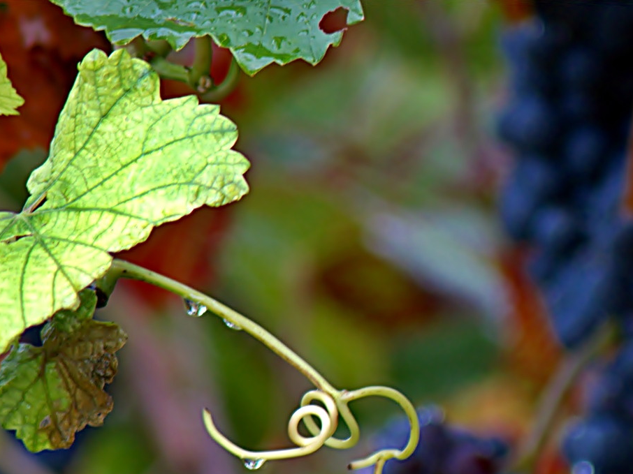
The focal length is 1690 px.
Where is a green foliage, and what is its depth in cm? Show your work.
Pixel: (60, 379)
Endpoints: (19, 439), (97, 295)
Size in the image = √((97 - 19)² + (439 - 295)²) = 164 px
Actual size ≈ 3.5 cm
Distance = focal length × actual size / size in the image = 1690 × 3.5 / 164 = 36.1 cm
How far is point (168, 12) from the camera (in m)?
0.370
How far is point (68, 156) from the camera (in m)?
0.353
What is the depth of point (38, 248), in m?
0.342
